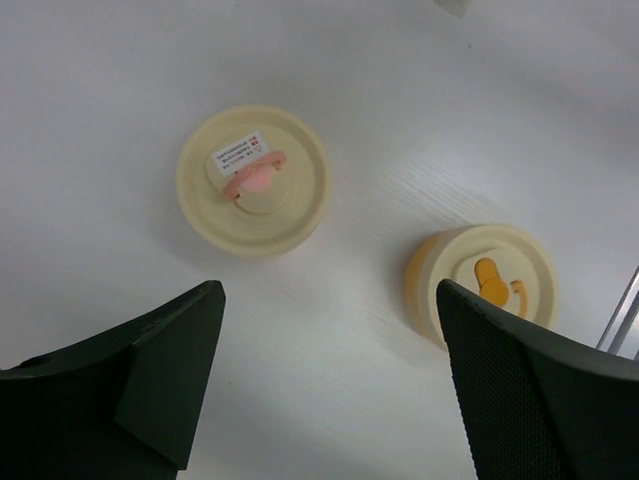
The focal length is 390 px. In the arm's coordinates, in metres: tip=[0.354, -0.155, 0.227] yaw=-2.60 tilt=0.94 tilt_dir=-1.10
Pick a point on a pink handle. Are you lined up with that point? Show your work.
Pink handle: pixel (276, 159)
Spot straight below the gripper: (308, 277)
Error right in the image ≈ -0.027 m
Error up in the image ≈ 0.089 m
Image right, in the arm's axes = (cos(yaw), sin(yaw)) = (cos(-2.60), sin(-2.60)) = (-0.857, -0.516)
Image up, in the arm's axes = (-sin(yaw), cos(yaw)) = (0.516, -0.857)
Move = error right · image right + error up · image up = -0.027 · (-0.857, -0.516) + 0.089 · (0.516, -0.857) = (0.069, -0.062) m
Target = tip + move = (0.354, -0.155) + (0.069, -0.062) = (0.423, -0.217) m
Distance to move = √(0.069² + (-0.062)²) = 0.093 m
Lined up (within 0.02 m)? 0.093 ≥ 0.02, so no
